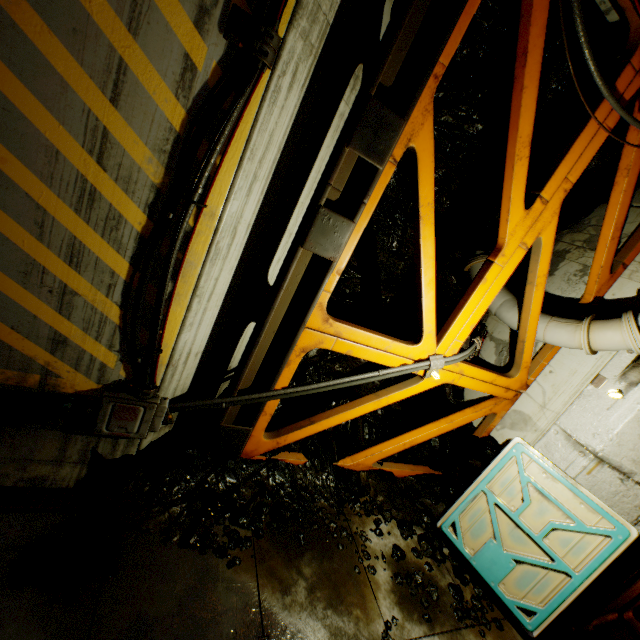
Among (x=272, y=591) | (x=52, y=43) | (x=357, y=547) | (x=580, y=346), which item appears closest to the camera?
(x=52, y=43)

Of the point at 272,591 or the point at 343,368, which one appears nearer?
the point at 272,591

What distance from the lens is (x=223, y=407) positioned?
157 inches

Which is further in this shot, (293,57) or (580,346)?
(580,346)

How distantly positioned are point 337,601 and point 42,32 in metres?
5.81

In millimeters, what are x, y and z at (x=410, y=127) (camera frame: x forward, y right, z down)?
(3174, 898, -1909)

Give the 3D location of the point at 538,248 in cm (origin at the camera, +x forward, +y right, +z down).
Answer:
(446, 305, -100)

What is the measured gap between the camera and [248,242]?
11.7ft

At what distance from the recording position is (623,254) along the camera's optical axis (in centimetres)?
507

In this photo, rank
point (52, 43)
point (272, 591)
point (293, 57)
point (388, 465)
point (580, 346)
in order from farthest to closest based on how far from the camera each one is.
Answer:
point (388, 465) > point (580, 346) > point (272, 591) > point (293, 57) > point (52, 43)

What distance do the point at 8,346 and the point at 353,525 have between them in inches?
186

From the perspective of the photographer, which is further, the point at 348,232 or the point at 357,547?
the point at 357,547

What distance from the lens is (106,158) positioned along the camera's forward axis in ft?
8.46

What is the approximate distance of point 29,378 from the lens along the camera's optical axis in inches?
126

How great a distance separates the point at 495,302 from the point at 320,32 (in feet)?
16.2

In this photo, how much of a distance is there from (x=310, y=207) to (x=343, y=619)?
453cm

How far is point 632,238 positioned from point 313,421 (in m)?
5.74

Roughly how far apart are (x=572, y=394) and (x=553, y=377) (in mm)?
393

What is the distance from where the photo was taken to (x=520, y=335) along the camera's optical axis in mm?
5320

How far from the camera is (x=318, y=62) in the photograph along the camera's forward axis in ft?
9.75

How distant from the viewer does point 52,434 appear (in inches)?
139

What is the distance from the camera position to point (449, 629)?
13.1ft

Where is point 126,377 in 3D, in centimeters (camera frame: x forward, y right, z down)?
(350, -212, 63)
